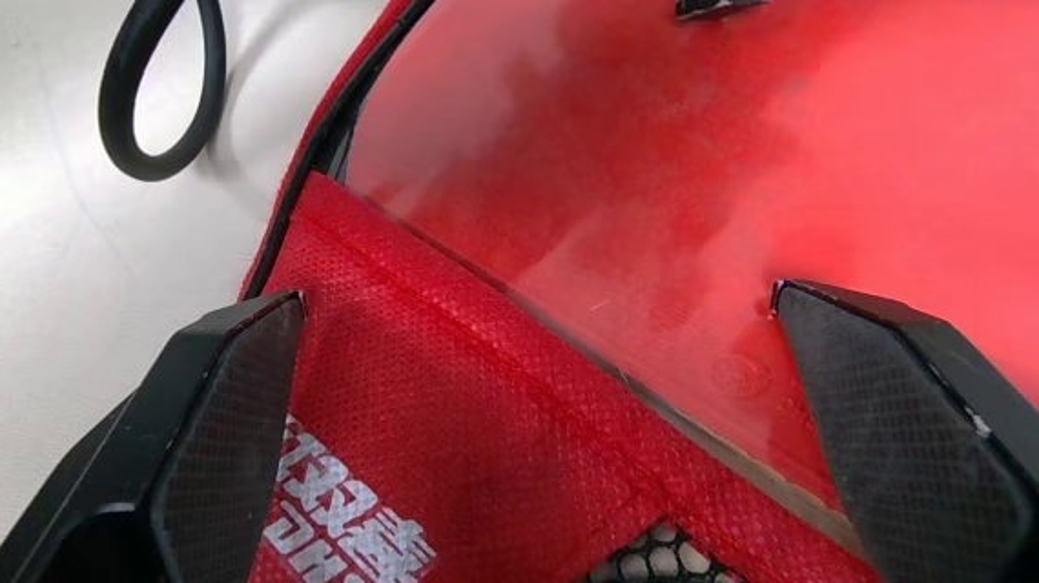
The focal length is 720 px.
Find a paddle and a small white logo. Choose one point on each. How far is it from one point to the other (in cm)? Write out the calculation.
Paddle: pixel (671, 159), depth ≈ 11.9 cm
Small white logo: pixel (354, 531), depth ≈ 9.9 cm
Gap in the image plane ≈ 7.3 cm
Depth gap = 11.9 − 9.9 = 2.0 cm
Distance = √(gap in the image plane² + depth gap²) = √(7.3² + 2.0²) = 7.6 cm
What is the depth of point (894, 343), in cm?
7.4
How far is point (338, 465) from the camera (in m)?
0.103
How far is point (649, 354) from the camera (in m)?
0.107
